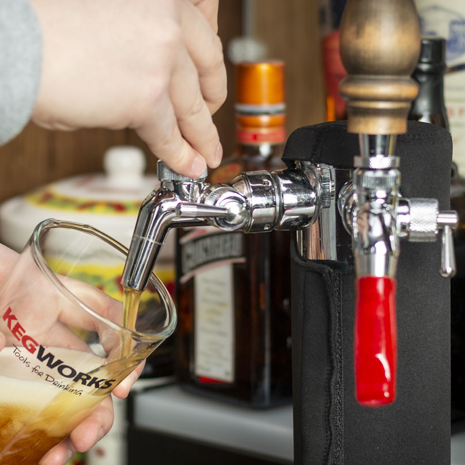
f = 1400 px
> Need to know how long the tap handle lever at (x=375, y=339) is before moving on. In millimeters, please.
I'd put the tap handle lever at (x=375, y=339) at 61 millimeters.
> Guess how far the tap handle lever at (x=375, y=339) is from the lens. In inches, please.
Depth: 26.2 inches.
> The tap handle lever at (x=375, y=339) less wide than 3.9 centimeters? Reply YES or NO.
YES.
